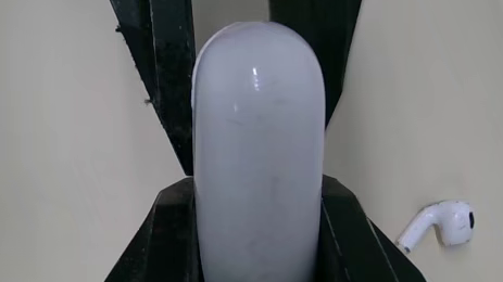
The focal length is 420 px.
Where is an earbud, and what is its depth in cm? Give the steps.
Pixel: (451, 216)
Edge pixels: (405, 229), (474, 219)
Span in the image = √((474 − 405)² + (229 − 219)²) = 70 px
Actual span ≈ 2.8 cm
Depth = focal length × actual span / span in the image = 420 × 2.8 / 70 = 16.8 cm
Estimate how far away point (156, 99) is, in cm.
8.7
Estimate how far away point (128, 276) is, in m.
0.06
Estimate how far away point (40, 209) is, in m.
0.17
